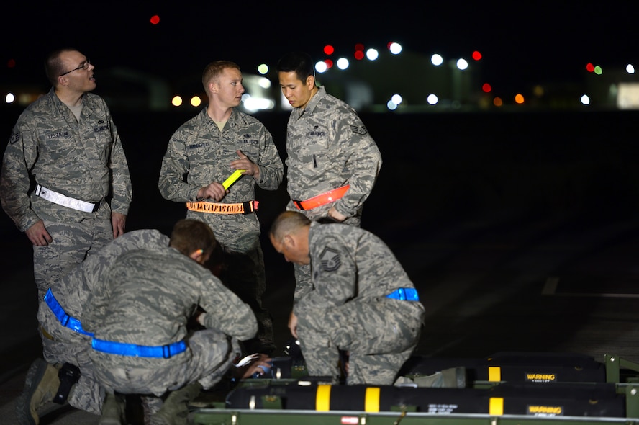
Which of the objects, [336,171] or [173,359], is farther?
[336,171]

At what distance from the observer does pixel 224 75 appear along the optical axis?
12.3 metres

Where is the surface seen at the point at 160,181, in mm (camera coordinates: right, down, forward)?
(-1130, -217, 12859)

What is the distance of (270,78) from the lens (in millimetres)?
78687

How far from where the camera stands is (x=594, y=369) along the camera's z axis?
32.8 feet

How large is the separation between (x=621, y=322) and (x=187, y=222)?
262 inches

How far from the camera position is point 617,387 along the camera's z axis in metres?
8.96

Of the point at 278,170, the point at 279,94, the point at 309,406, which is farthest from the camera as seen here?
the point at 279,94

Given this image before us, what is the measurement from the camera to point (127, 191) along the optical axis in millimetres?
12695

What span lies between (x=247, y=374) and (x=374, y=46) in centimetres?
6455

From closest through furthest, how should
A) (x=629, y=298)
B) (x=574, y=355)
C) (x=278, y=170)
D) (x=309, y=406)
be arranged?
(x=309, y=406), (x=574, y=355), (x=278, y=170), (x=629, y=298)

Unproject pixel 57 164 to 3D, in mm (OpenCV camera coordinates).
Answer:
(-1741, -319, 12070)

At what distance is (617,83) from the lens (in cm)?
6650

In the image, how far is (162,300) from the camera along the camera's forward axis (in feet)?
30.4

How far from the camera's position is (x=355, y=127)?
11492 millimetres

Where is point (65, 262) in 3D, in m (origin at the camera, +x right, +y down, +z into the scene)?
(-1.66, 0.33, 11.87)

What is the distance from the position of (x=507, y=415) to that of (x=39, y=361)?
320 centimetres

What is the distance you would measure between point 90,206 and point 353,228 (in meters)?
2.83

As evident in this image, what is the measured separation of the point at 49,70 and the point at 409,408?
4.72 metres

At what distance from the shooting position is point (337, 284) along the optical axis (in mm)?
9453

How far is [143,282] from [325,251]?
966mm

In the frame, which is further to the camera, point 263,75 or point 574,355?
point 263,75

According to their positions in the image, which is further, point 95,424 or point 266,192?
point 266,192
